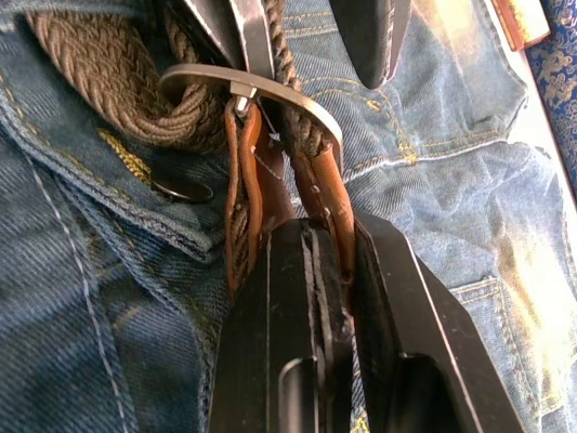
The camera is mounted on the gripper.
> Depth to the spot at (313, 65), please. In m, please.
0.193 m
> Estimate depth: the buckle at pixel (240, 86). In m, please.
0.092 m
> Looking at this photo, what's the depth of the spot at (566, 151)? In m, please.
0.511 m
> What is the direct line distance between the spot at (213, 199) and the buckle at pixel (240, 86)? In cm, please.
3.0 cm
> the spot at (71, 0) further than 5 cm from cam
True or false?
true
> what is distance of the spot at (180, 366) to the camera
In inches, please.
3.5 in
